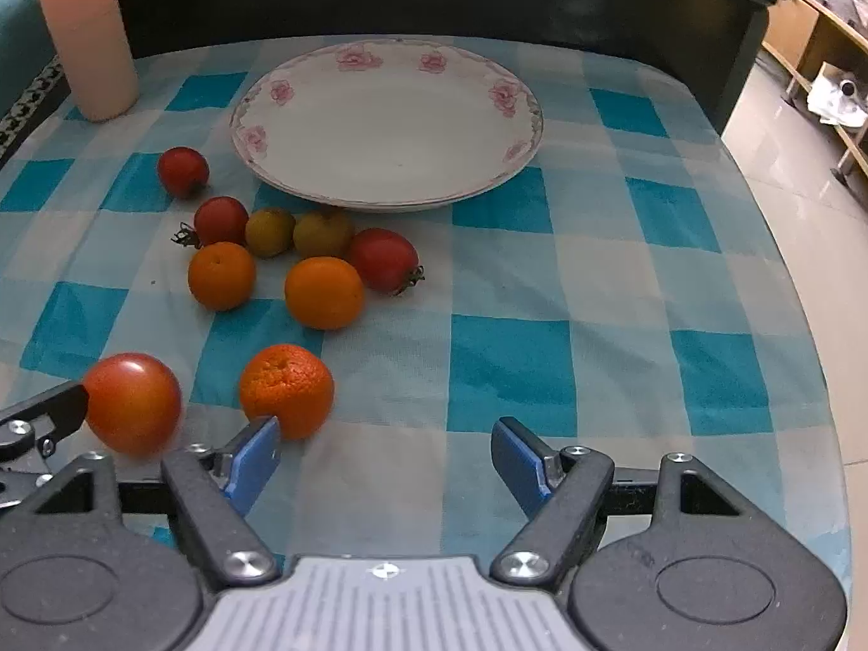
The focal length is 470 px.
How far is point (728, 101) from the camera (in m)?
0.340
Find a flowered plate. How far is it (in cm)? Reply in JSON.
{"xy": [280, 94], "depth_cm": 28.7}
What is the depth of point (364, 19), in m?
0.352
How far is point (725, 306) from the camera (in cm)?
21.2
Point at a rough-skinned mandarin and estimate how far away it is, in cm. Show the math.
Location: (285, 390)
Endpoints: (245, 367), (329, 412)
Size in pixels = sqrt((329 - 245)^2 + (412 - 367)^2) = 95 px
Real size ≈ 3.6 cm
Depth = focal length * real size / size in pixels = 470 * 3.6 / 95 = 17.8 cm
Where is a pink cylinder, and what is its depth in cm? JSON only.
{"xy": [83, 11], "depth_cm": 23.8}
